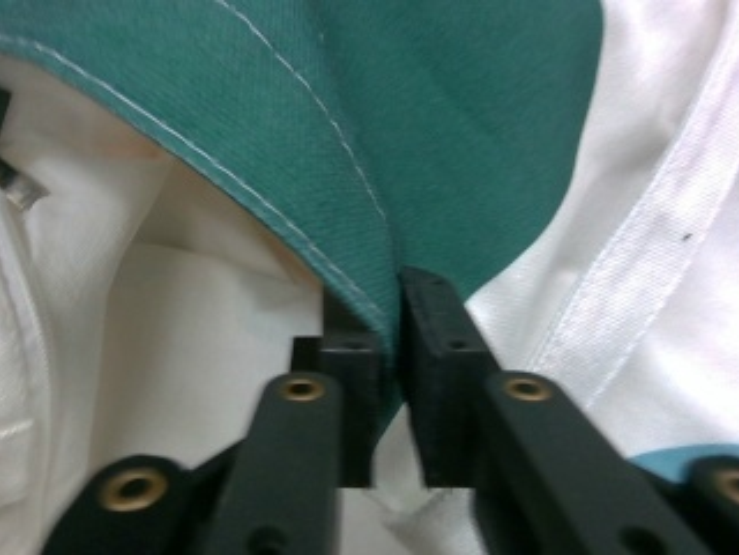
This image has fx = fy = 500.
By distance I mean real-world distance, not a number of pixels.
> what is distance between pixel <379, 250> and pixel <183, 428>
Approx. 127 mm.
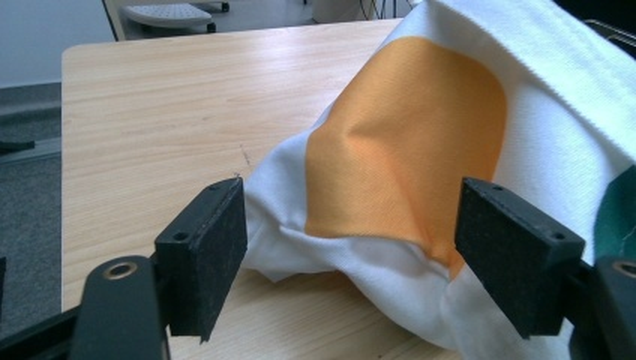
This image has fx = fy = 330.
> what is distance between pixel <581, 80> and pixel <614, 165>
Approx. 33 mm.
